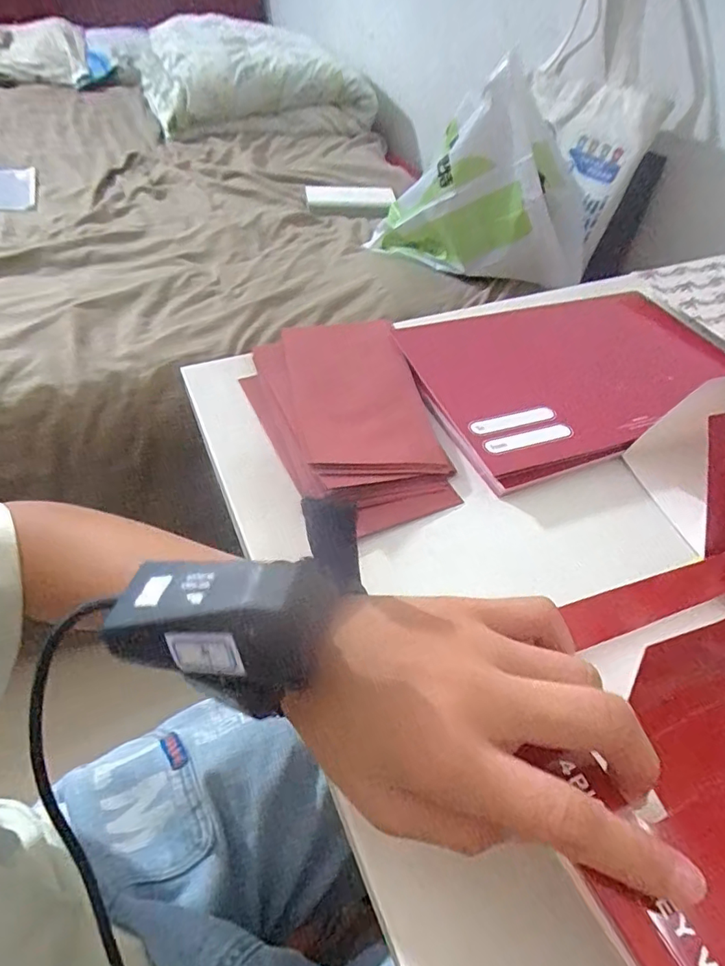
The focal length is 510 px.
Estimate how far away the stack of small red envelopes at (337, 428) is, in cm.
37.2
